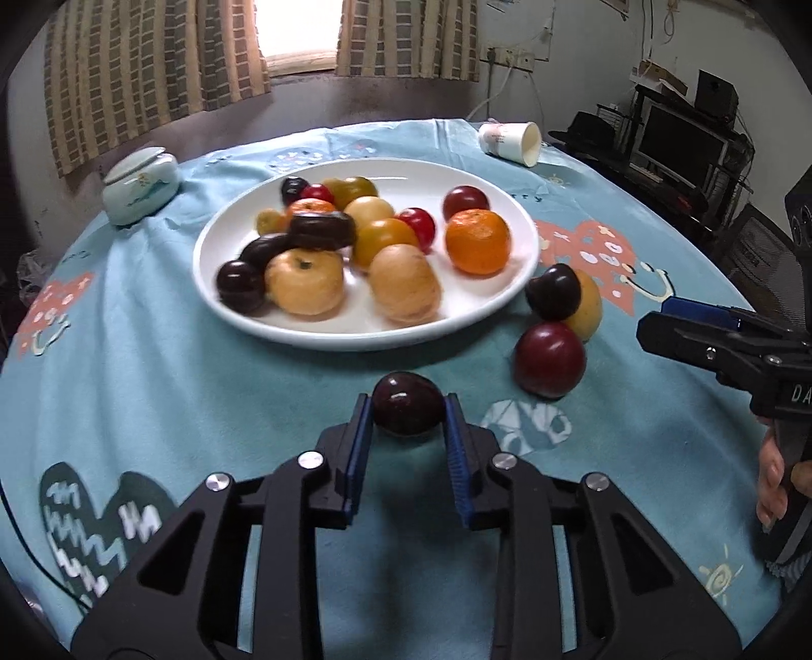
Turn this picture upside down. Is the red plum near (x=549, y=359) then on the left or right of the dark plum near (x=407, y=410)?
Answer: left
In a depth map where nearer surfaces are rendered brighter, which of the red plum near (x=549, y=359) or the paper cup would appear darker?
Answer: the paper cup
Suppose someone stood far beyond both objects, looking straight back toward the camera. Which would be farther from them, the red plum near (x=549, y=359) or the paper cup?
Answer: the red plum
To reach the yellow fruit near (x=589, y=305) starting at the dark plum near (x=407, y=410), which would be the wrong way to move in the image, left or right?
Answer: left
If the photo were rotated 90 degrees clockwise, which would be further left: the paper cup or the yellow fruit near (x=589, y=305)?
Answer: the yellow fruit
